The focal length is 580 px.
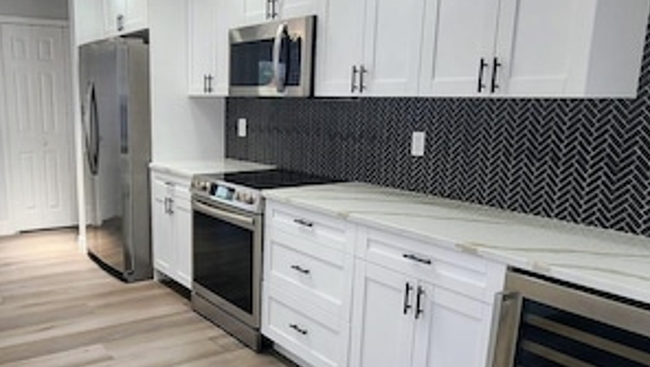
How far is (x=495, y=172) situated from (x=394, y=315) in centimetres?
82

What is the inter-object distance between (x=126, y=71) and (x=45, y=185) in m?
2.35

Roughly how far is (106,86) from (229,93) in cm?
110

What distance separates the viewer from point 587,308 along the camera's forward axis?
1756 mm

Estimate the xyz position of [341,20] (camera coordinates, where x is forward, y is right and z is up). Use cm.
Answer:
(292, 5, 78)

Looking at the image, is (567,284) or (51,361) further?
(51,361)

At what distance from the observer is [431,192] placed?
9.81ft

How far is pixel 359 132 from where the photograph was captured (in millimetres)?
3326

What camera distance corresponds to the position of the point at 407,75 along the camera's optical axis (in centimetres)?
262

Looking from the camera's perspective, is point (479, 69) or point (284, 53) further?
point (284, 53)

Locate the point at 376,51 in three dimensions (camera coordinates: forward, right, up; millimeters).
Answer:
(2756, 202, 587)

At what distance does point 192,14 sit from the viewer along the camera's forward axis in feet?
13.0

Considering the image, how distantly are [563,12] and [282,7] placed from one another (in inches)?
60.8

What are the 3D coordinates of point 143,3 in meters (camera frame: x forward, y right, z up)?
(3.92, -1.27, 1.25)

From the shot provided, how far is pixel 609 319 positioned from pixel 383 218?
890 mm

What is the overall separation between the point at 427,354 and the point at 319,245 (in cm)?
69

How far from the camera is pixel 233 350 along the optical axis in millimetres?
3086

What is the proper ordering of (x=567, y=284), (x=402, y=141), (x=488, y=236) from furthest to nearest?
(x=402, y=141) > (x=488, y=236) > (x=567, y=284)

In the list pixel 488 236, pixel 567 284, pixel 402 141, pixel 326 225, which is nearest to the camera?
pixel 567 284

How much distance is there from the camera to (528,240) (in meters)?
2.14

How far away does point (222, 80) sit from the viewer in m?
3.70

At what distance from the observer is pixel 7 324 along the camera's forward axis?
3155 mm
